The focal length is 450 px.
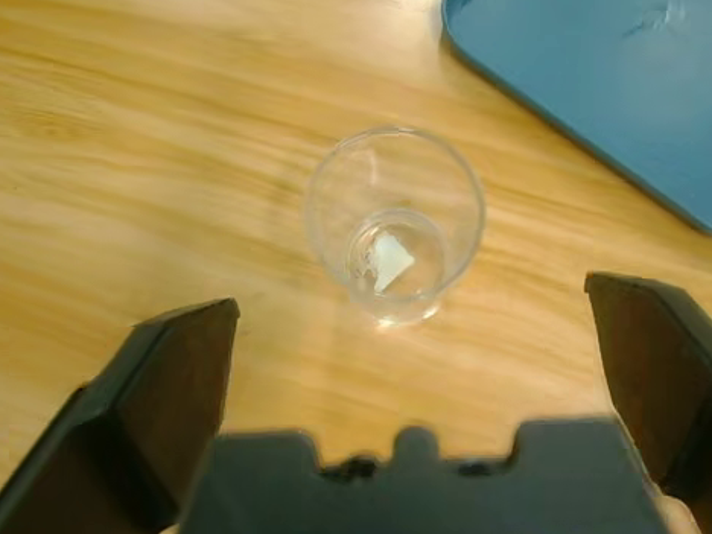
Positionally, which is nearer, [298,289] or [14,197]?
[298,289]

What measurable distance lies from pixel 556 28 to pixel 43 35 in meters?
0.321

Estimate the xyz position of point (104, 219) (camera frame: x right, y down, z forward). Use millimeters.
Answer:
(-146, -26, 288)

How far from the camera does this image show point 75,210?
29.2 centimetres

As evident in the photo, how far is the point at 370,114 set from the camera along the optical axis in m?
0.288

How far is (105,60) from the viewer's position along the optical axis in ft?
1.034

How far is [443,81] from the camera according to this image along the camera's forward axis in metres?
0.289

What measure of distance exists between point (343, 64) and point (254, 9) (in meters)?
0.067

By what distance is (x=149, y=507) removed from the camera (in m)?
0.082

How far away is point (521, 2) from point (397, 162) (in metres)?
0.132

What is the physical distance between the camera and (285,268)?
0.882ft

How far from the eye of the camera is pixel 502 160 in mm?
272

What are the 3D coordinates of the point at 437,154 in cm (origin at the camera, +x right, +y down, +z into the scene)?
(4.7, -6.4, 26.5)

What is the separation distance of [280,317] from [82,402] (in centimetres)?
18.5

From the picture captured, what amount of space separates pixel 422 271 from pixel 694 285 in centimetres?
15.8

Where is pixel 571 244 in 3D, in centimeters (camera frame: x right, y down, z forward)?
(12.5, -1.4, 25.5)

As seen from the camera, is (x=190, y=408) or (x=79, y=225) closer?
(x=190, y=408)

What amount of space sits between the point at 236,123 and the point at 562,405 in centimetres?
25.2

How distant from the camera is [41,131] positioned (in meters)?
0.307

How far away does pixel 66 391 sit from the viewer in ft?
0.866

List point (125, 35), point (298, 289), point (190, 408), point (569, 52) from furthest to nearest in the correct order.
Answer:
point (125, 35)
point (569, 52)
point (298, 289)
point (190, 408)

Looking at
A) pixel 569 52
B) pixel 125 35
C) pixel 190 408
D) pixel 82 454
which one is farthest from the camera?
pixel 125 35
